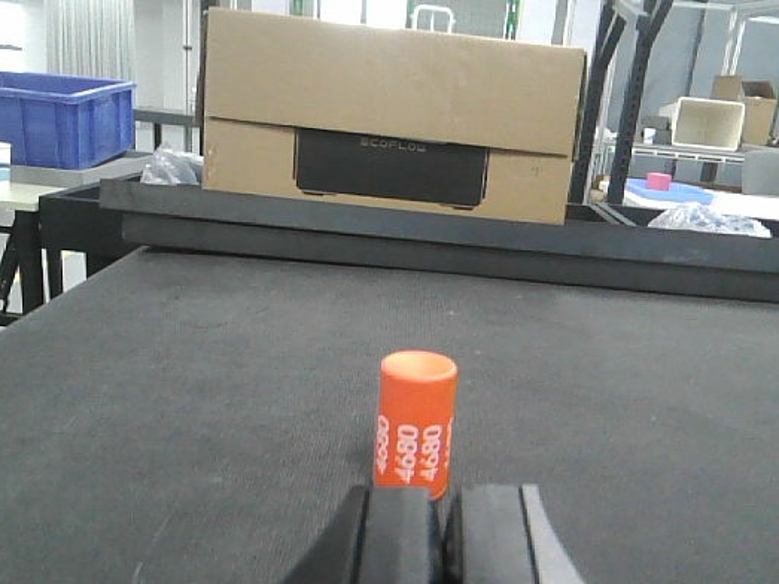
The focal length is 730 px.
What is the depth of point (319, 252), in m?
0.918
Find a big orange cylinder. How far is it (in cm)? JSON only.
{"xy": [419, 379], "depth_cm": 41.1}
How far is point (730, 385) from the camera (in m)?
0.659
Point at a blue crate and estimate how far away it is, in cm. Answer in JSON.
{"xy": [64, 122], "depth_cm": 133.1}
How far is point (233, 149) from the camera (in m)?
0.880
